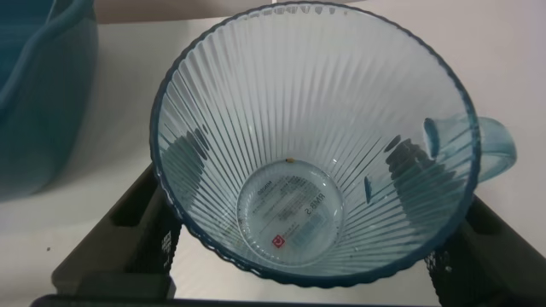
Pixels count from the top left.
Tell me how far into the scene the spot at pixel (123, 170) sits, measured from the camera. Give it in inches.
7.2 inches or so.

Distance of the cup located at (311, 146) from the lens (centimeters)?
It's roughly 15.6 centimeters from the lens.

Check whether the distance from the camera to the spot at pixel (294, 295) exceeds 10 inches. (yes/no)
No.

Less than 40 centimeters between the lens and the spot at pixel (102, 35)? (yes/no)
Yes.

